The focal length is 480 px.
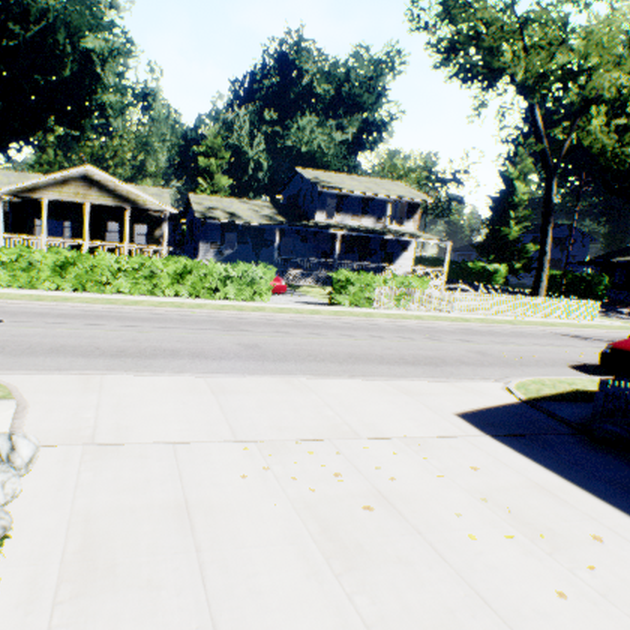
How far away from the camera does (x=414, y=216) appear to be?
4614 cm

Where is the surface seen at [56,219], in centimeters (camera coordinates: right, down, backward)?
(-1812, -667, -3133)

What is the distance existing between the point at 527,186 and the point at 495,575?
70.0 meters

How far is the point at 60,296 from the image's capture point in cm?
1852

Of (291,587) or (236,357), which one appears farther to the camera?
(236,357)

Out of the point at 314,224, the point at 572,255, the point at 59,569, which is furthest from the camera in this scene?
the point at 572,255

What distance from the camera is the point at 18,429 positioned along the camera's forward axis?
252 inches

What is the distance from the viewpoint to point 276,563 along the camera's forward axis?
467 cm

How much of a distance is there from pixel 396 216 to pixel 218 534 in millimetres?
46897

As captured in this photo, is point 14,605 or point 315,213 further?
point 315,213

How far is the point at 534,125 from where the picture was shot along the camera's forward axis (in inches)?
1222

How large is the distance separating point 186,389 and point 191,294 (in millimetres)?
13579

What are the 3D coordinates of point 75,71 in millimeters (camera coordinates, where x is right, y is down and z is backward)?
(-25900, -26377, -48590)

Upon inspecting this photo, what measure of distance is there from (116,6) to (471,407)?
63.4m

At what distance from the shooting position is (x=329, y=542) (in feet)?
16.9

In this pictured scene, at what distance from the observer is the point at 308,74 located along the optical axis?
5805cm

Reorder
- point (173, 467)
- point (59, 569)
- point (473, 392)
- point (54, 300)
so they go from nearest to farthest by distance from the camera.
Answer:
point (59, 569)
point (173, 467)
point (473, 392)
point (54, 300)

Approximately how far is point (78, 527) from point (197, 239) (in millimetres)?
37535

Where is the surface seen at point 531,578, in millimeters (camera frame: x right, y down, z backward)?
(2110, 2620, -5149)

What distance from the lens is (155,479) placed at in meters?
5.83

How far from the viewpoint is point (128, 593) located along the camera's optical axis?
3.94m

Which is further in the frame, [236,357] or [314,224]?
[314,224]

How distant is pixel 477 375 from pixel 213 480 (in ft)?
31.1
